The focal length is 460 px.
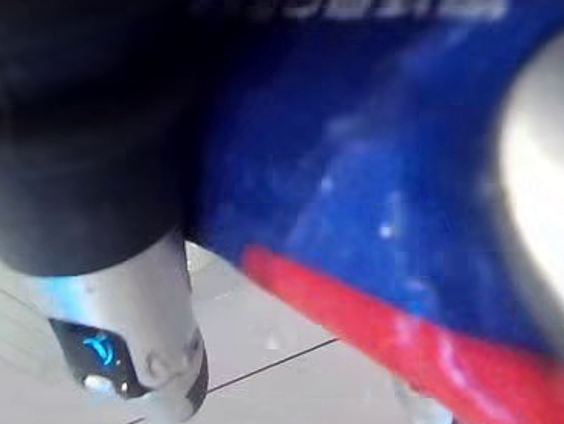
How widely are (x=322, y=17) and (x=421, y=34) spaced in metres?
0.01

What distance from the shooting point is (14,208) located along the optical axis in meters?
0.06

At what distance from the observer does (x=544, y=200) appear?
58 millimetres

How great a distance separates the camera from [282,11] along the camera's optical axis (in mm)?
61

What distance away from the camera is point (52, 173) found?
0.194ft

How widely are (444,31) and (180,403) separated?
0.08 meters

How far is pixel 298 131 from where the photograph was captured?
6.3 cm

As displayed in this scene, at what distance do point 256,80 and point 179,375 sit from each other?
0.188 ft

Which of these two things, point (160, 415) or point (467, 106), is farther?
point (160, 415)

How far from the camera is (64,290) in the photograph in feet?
0.22

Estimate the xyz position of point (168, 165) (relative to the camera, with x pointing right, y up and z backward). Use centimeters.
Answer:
(-1.7, 0.7, -6.8)

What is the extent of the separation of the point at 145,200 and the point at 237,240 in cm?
1.6

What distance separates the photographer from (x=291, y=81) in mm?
60

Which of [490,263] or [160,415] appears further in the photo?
[160,415]

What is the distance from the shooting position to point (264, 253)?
0.07 metres

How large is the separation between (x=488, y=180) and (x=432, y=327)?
0.02m

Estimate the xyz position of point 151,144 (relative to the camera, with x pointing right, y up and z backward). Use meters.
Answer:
(-0.019, 0.010, -0.064)

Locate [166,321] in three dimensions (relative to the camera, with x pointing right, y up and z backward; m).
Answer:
(-0.020, -0.019, -0.080)

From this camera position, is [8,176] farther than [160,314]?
No

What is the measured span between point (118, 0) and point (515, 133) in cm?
4.8

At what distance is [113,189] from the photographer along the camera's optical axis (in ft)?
0.21
